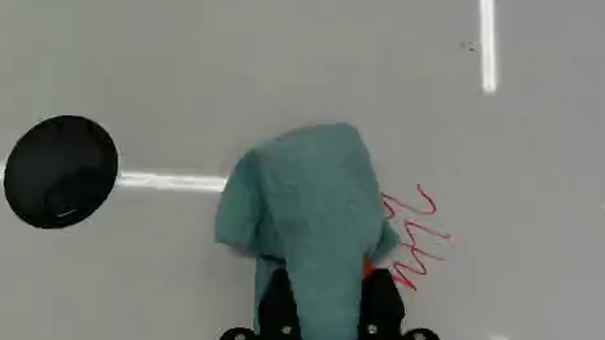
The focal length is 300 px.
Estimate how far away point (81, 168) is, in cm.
20.9
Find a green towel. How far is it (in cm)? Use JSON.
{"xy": [316, 184], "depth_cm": 17.2}
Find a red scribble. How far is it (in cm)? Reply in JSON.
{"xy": [417, 236], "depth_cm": 20.9}
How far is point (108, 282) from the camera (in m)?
0.196
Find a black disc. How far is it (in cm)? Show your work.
Position in the image: (60, 173)
Endpoints: (13, 211), (107, 132)
Apparent span = √((107 − 13)² + (211 − 132)²) = 123 px
Real span ≈ 8.1 cm
Distance = focal length × real span / apparent span = 300 × 8.1 / 123 = 19.8 cm
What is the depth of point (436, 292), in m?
0.201
